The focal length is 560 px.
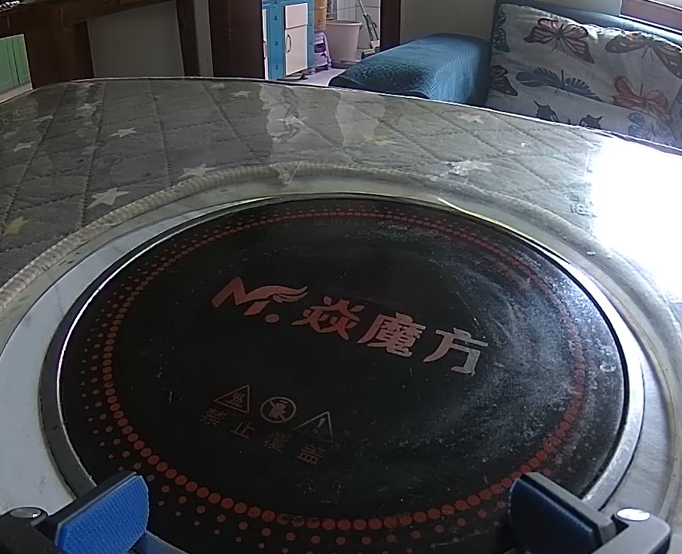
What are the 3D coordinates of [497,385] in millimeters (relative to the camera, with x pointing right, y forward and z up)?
(56, 192, -38)

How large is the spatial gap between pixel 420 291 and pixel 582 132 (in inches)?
12.08

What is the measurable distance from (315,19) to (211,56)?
1.30 m

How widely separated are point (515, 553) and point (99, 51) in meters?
2.78

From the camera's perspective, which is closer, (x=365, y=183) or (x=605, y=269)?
(x=605, y=269)

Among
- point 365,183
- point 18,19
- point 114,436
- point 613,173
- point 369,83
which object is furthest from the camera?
point 18,19

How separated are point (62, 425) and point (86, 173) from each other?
0.773 feet

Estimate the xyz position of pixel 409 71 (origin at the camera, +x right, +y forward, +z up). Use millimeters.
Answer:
(154, 1197, 465)

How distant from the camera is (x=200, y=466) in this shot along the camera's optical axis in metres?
0.16

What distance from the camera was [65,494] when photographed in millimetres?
147

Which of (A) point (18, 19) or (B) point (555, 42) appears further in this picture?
(A) point (18, 19)

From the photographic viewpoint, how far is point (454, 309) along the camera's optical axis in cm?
23.0

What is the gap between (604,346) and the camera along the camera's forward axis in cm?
21.1

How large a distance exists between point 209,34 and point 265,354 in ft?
7.85

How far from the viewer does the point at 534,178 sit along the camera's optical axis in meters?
0.35

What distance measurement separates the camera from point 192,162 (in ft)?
1.20

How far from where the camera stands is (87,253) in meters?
0.27

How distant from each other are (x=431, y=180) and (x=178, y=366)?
20.0 centimetres

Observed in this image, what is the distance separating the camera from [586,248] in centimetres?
27.5

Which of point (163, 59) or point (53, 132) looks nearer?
point (53, 132)

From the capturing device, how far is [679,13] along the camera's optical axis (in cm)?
161.0

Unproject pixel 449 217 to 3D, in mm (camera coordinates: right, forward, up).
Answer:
(59, 302, 33)

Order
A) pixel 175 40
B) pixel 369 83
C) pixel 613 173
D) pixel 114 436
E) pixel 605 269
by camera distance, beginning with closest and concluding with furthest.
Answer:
pixel 114 436 → pixel 605 269 → pixel 613 173 → pixel 369 83 → pixel 175 40
